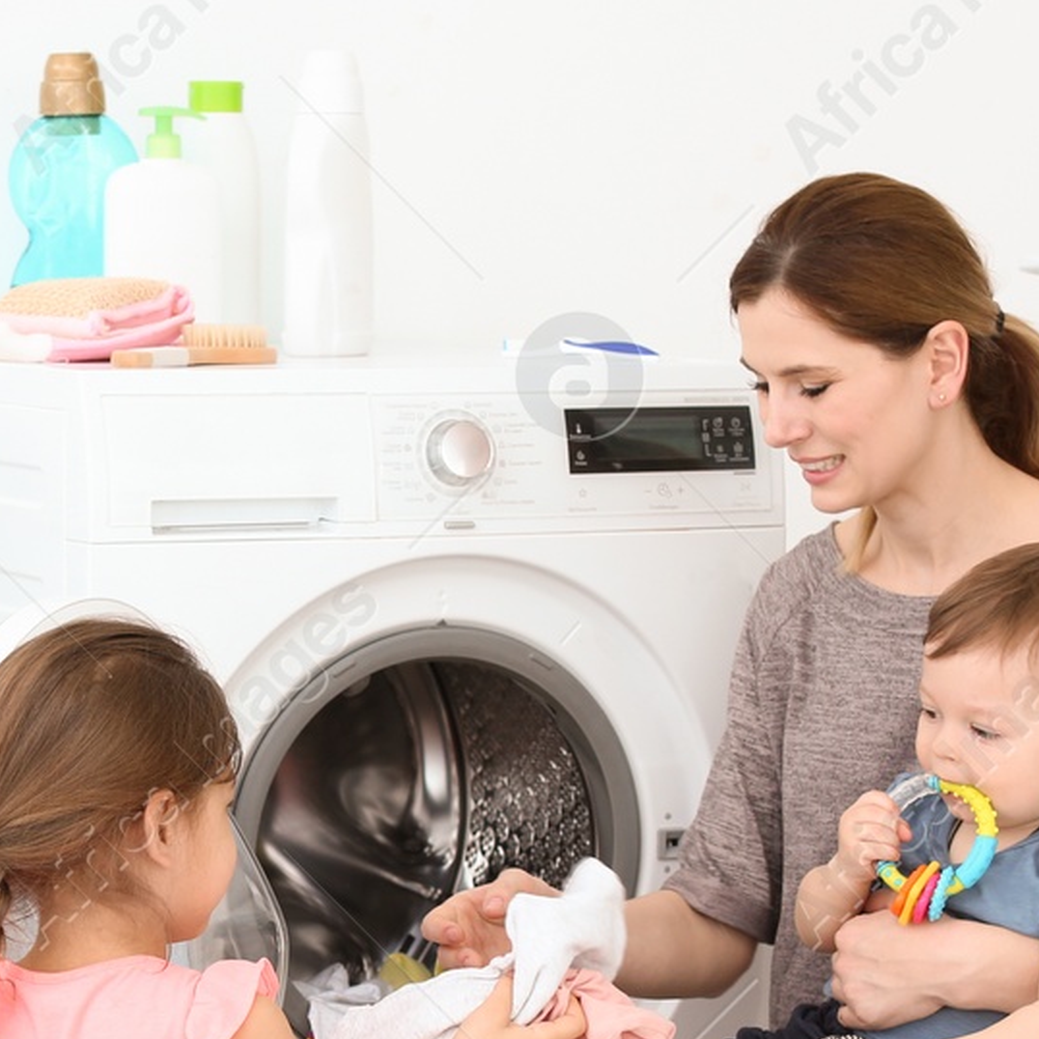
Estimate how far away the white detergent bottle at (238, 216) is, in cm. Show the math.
Edge pixels: (213, 80), (243, 324)
Real size across the line of sight ≈ 22.8 cm
Size in pixels = sqrt((243 - 213)^2 + (324 - 80)^2) = 246 px
Focal length ≈ 3050 px
Depth = focal length * real size / size in pixels = 3050 * 22.8 / 246 = 282.7 cm
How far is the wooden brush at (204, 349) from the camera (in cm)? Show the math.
Edge pixels: (110, 357), (277, 351)
Real size across the line of sight ≈ 13.7 cm
Size in pixels = sqrt((277 - 110)^2 + (357 - 351)^2) = 167 px
Depth = focal length * real size / size in pixels = 3050 * 13.7 / 167 = 250.2 cm
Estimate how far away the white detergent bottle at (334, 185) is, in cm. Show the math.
Edge pixels: (328, 49), (328, 356)
Real size across the line of sight ≈ 27.6 cm
Size in pixels = 356 - 49 = 307 px
Depth = focal length * real size / size in pixels = 3050 * 27.6 / 307 = 274.2 cm
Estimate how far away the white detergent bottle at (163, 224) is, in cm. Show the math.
Edge pixels: (148, 107), (212, 318)
Real size across the line of sight ≈ 19.5 cm
Size in pixels = sqrt((212 - 148)^2 + (318 - 107)^2) = 220 px
Depth = focal length * real size / size in pixels = 3050 * 19.5 / 220 = 270.3 cm
